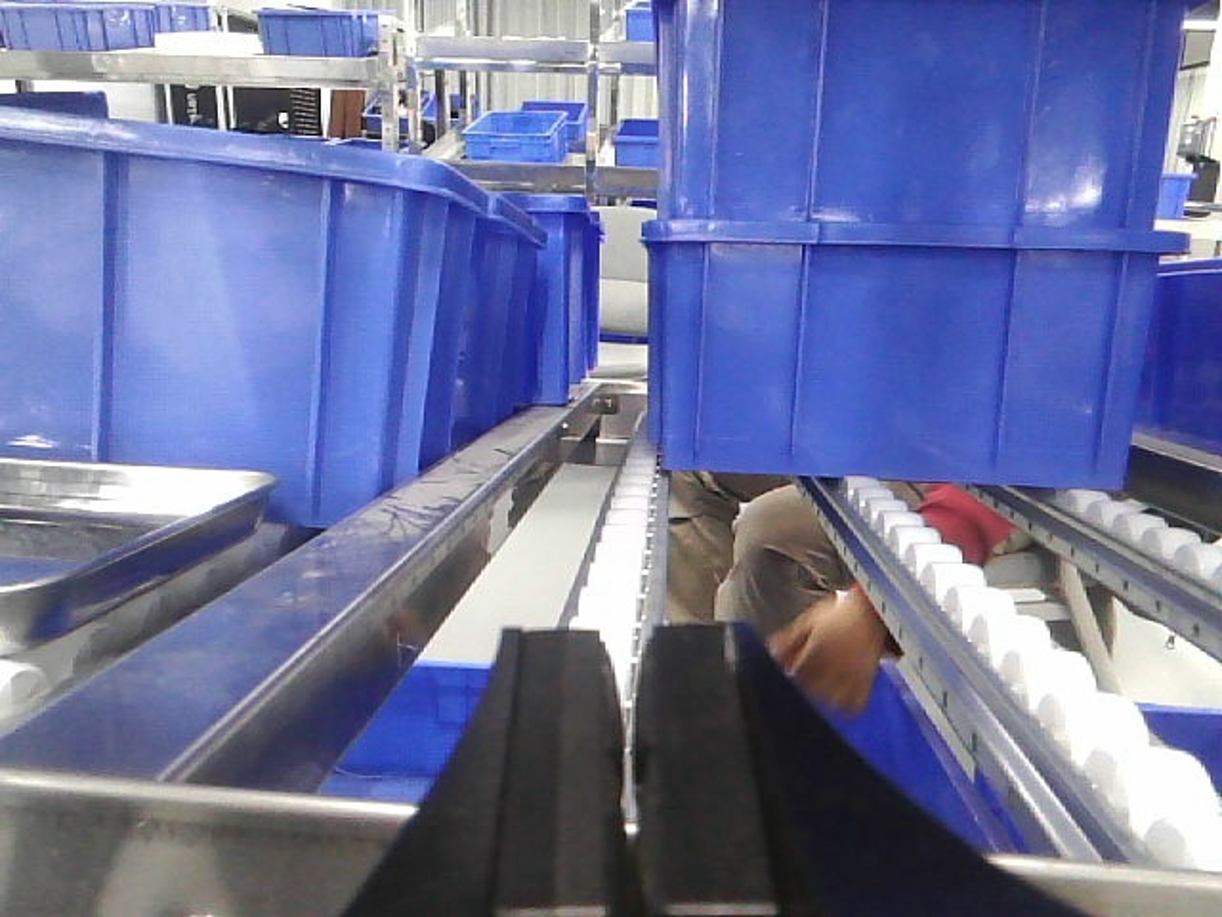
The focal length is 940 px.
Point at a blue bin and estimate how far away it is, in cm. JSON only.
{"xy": [226, 300], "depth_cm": 40.8}
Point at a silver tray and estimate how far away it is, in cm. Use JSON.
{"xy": [90, 533], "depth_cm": 40.7}
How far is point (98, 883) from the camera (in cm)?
15.6
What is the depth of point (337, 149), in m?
0.396
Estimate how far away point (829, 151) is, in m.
0.601
